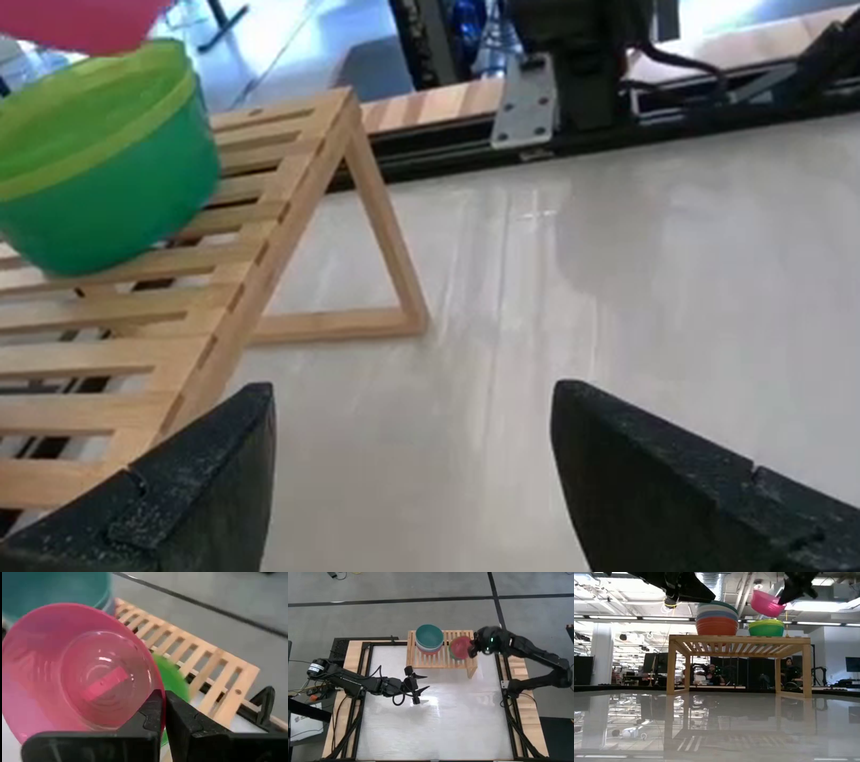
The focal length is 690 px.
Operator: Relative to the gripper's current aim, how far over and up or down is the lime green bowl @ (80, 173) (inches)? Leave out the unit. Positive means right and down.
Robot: -4.7, -0.3
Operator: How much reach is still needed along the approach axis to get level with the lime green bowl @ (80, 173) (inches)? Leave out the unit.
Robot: 6.9
